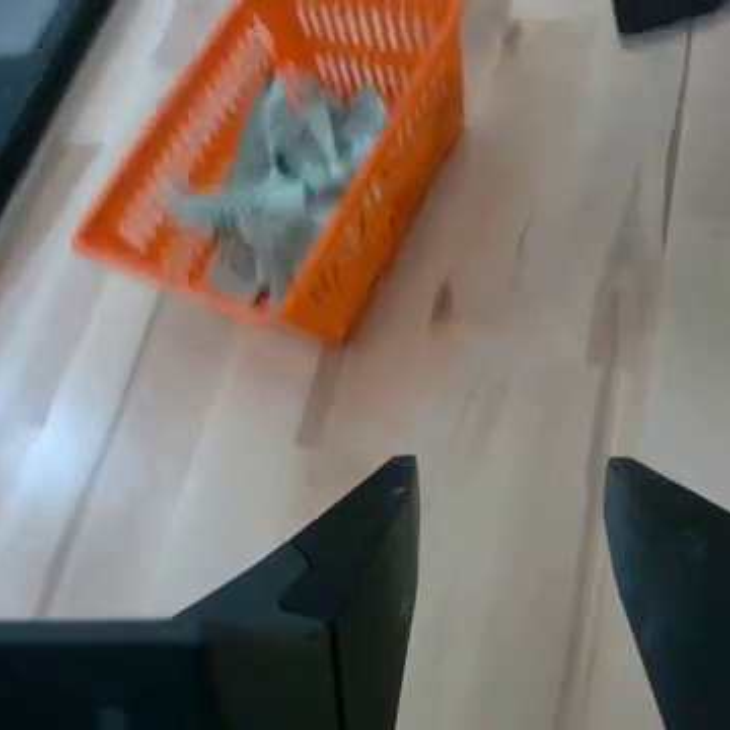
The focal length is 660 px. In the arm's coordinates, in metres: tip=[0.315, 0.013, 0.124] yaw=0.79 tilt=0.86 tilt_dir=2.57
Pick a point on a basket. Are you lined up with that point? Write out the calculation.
Basket: pixel (370, 43)
Going straight down, the gripper lands at: (572, 598)
Gap right in the picture ~ -0.065 m
Gap up in the picture ~ 0.229 m
Picture right, in the arm's axes = (cos(yaw), sin(yaw)) = (cos(0.79), sin(0.79)) = (0.704, 0.710)
Picture up, in the arm's axes = (-sin(yaw), cos(yaw)) = (-0.710, 0.704)
Move = gap right * picture right + gap up * picture up = -0.065 * (0.704, 0.710) + 0.229 * (-0.710, 0.704) = (-0.208, 0.115) m
Goal = tip + move = (0.315, 0.013) + (-0.208, 0.115) = (0.107, 0.128) m
Distance to move = sqrt((-0.208)**2 + 0.115**2) = 0.238 m
Lined up (within 0.02 m)? 0.238 >= 0.02, so no
